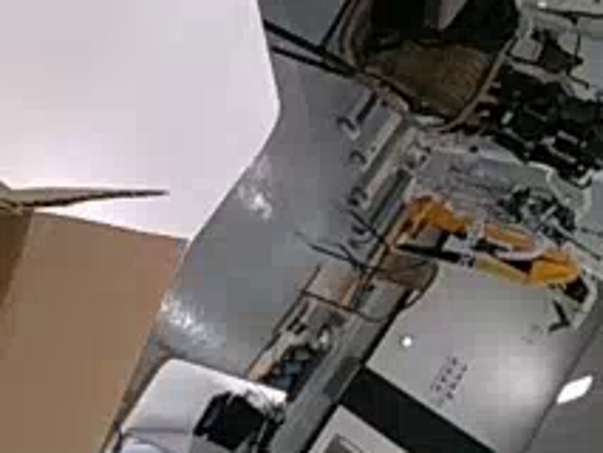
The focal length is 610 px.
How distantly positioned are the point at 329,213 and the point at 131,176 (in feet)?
12.263

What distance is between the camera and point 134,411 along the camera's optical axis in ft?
3.449

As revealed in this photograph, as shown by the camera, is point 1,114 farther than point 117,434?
No

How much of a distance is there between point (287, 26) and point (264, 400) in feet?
4.662

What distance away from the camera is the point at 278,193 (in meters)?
3.244

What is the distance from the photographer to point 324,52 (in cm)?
173.9

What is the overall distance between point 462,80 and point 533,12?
54.71 inches

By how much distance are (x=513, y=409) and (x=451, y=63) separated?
308.97 inches

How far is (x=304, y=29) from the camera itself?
2.488m

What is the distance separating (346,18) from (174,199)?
1.304 metres

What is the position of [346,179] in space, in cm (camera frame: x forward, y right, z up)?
(415.1, 28.2, 31.1)

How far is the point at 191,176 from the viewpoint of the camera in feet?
1.840

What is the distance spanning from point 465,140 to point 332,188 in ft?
4.784

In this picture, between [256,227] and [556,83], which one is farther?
[256,227]

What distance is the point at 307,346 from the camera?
17.292 ft

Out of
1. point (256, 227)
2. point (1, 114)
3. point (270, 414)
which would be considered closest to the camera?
point (1, 114)

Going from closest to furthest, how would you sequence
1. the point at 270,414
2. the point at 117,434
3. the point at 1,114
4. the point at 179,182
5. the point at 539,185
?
1. the point at 1,114
2. the point at 179,182
3. the point at 117,434
4. the point at 270,414
5. the point at 539,185

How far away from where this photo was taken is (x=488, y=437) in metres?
8.942

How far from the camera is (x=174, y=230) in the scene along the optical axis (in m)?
0.589

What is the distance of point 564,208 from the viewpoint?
154.22 inches

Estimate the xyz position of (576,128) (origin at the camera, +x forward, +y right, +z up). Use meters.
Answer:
(2.728, 1.110, 0.407)

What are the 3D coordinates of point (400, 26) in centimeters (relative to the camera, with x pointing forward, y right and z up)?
(188.2, 28.9, 59.9)
